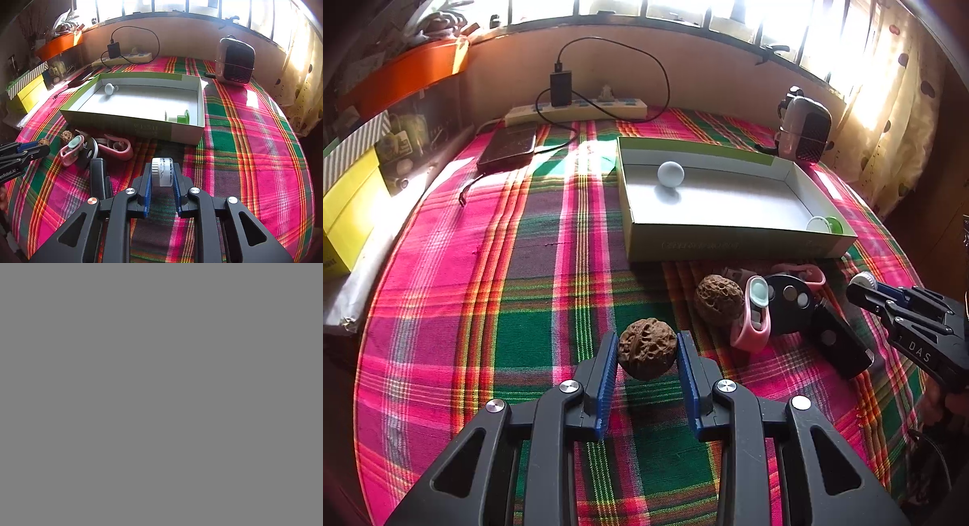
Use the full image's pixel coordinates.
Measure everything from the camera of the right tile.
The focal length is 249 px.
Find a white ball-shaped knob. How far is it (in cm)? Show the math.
Location: (670, 173)
Edge pixels: (657, 171), (684, 177)
Apparent size = √((684 − 657)² + (177 − 171)²) = 28 px
Actual size ≈ 2.7 cm
Distance = focal length × actual size ÷ apparent size = 249 × 2.7 ÷ 28 = 24.0 cm
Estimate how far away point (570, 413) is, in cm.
6.9
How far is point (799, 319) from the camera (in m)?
0.145
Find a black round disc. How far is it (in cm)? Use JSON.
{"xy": [788, 299], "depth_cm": 15.0}
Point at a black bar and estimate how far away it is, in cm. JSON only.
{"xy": [839, 344], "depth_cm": 13.2}
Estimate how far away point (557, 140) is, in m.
0.301
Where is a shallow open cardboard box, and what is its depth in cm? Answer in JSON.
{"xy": [726, 242], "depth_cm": 17.1}
